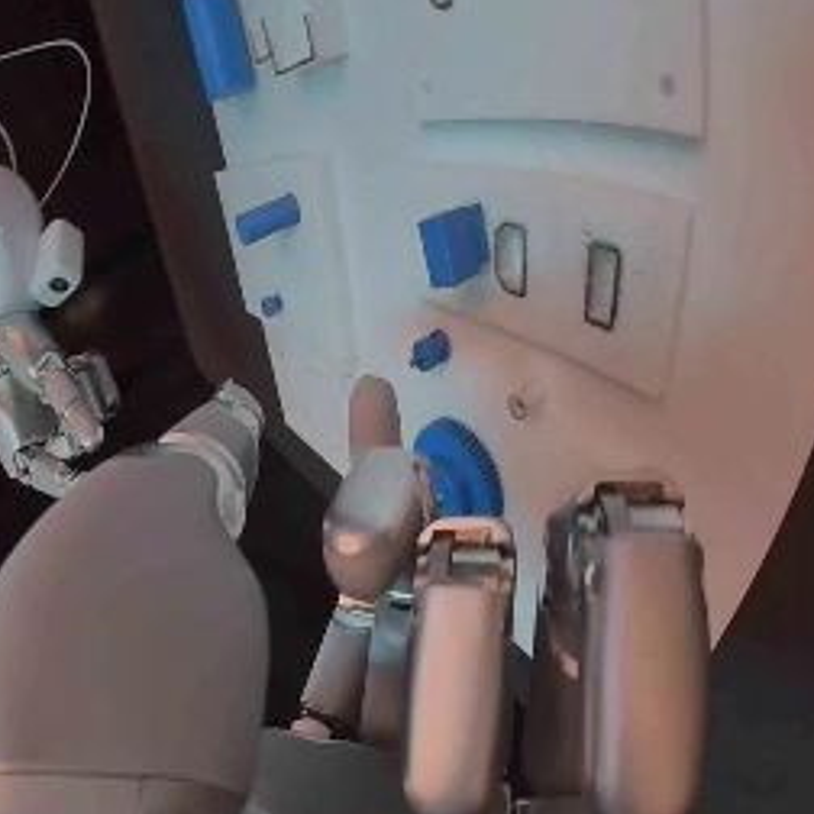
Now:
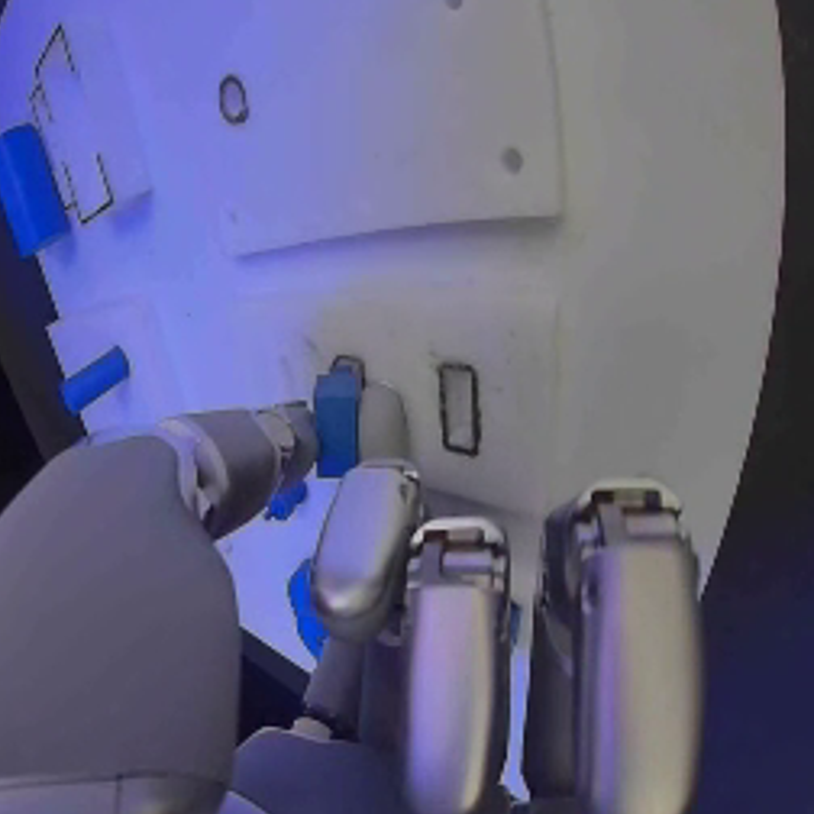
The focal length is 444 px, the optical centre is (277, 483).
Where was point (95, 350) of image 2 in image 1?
[267, 194]
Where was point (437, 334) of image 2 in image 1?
[592, 216]
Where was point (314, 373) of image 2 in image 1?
[482, 235]
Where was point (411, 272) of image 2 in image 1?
[576, 162]
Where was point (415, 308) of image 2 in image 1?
[576, 190]
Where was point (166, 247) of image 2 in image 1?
[354, 108]
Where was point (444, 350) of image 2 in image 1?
[596, 231]
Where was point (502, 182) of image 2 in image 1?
[657, 101]
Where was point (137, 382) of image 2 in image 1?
[304, 228]
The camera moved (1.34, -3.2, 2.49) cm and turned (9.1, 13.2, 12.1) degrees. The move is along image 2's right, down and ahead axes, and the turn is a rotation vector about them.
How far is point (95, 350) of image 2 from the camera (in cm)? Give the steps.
In image 1: (267, 194)
Lens distortion: too large to triangulate
Estimated depth ≈ 25.6 cm
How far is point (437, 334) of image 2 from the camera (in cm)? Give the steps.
In image 1: (592, 216)
Lens distortion: too large to triangulate
Estimated depth ≈ 11.3 cm
